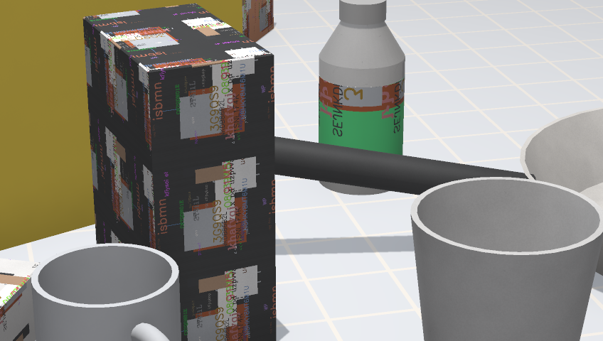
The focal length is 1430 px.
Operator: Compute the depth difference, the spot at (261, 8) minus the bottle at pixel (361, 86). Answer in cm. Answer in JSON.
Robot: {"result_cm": 34.7}
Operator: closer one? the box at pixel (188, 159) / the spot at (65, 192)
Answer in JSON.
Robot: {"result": "box at pixel (188, 159)"}
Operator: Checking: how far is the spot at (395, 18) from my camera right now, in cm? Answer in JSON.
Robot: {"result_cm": 131.7}
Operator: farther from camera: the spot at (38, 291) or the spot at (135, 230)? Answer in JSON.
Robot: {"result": "spot at (135, 230)"}
